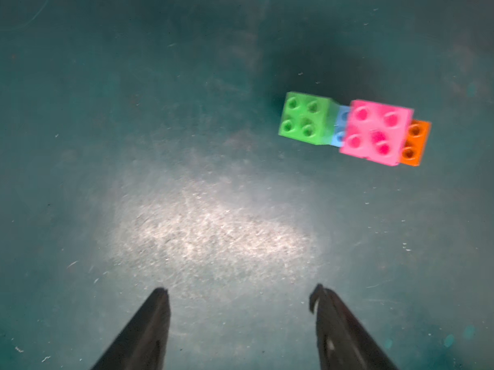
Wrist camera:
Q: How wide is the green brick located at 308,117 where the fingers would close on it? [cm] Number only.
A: 3.7
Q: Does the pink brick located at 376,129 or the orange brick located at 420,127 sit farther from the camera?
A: orange brick
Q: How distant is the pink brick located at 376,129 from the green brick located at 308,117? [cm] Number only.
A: 4.4
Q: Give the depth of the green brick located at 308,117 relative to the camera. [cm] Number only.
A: 19.3
